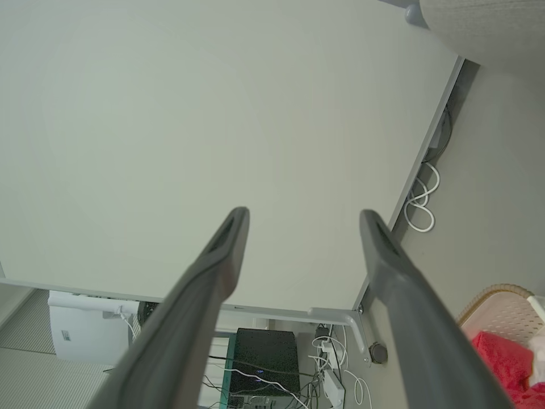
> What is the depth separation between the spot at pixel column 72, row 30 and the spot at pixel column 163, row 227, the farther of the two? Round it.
24 centimetres.
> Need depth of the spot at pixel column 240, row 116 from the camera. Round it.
69 centimetres.
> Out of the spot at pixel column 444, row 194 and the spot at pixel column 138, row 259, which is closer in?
The spot at pixel column 444, row 194.
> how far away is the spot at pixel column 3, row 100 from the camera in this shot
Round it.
67 centimetres.
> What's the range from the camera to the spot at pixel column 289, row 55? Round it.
62 centimetres.
